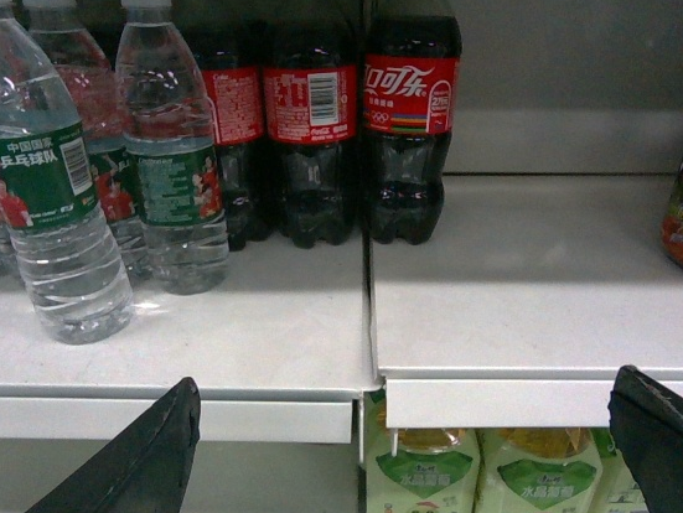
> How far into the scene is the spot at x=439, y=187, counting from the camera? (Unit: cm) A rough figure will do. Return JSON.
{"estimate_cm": 45}
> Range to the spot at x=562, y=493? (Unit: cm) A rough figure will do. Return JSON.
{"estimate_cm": 37}
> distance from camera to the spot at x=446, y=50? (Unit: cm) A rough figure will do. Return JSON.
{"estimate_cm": 39}
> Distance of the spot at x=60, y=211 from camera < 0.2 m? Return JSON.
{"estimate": false}
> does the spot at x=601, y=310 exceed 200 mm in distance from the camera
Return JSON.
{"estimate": true}
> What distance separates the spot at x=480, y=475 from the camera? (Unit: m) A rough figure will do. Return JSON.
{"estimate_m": 0.42}
